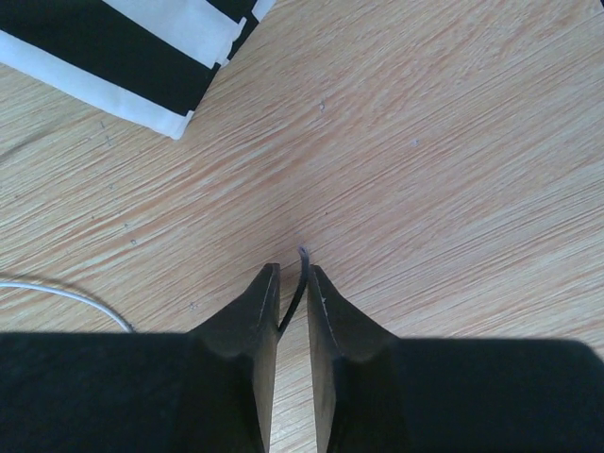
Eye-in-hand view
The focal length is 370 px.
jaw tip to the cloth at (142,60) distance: 8.8 cm
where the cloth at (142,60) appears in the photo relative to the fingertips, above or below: above
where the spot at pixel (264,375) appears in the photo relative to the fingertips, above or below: below
